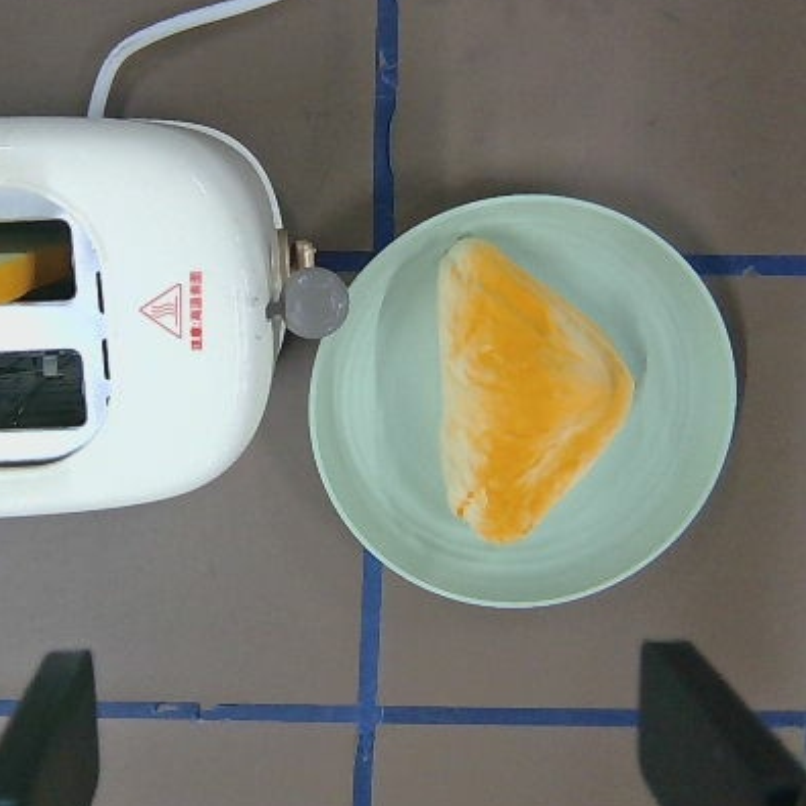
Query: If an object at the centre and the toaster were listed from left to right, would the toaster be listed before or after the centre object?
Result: Before
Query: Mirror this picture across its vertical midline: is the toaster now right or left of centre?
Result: Right
